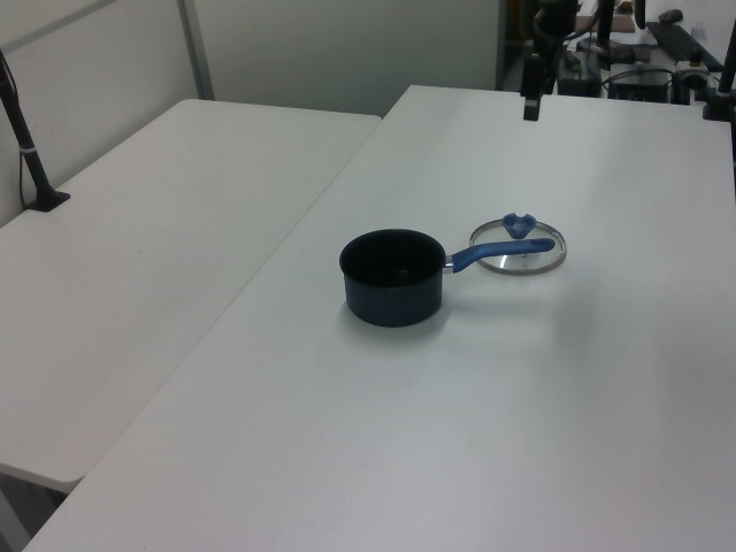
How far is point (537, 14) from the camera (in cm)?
93.5
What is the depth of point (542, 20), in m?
0.936
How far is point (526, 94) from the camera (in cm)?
97.0
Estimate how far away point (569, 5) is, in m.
0.930
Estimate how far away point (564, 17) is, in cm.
93.3
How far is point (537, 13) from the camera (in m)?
0.934
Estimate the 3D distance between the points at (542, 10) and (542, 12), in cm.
0.2
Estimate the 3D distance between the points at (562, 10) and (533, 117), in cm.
14.8
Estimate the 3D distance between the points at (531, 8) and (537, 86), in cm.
10.2
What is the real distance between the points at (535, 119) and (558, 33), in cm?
12.1
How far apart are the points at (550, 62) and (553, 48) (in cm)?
3.5
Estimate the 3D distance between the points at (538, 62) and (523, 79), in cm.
3.1
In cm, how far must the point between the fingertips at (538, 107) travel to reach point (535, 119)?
5.0
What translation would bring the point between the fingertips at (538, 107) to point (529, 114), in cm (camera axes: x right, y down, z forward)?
-2.4, 2.1, -4.6
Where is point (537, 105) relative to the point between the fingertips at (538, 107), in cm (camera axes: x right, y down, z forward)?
-1.5, 1.0, -5.4
